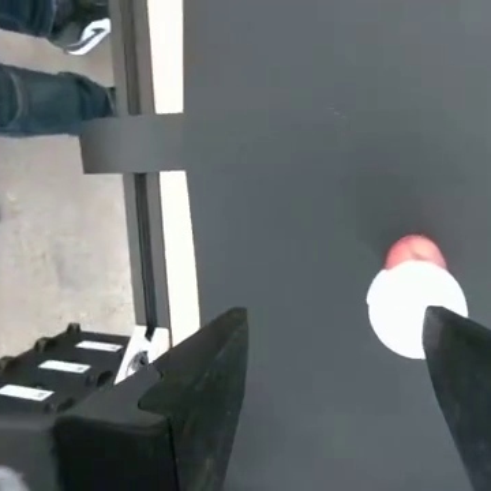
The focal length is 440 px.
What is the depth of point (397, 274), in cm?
12.5
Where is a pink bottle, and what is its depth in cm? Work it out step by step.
Location: (413, 303)
Endpoints: (376, 333), (445, 265)
Size in the image = sqrt((445 - 376)**2 + (333 - 265)**2) = 97 px
Actual size ~ 2.7 cm
Depth = focal length * actual size / size in the image = 440 * 2.7 / 97 = 12.2 cm
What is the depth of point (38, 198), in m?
1.150
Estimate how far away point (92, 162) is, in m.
0.205
